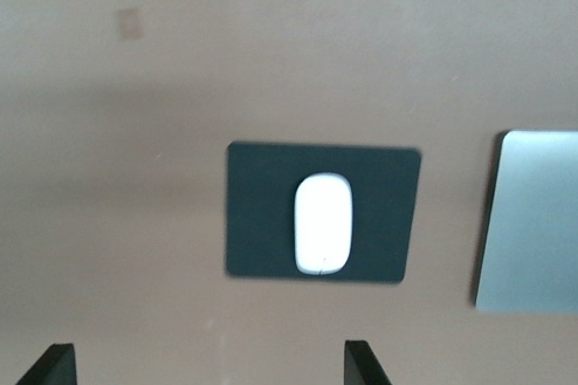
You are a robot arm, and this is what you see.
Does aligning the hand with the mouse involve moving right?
Yes
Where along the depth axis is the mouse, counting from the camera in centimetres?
48.9 cm
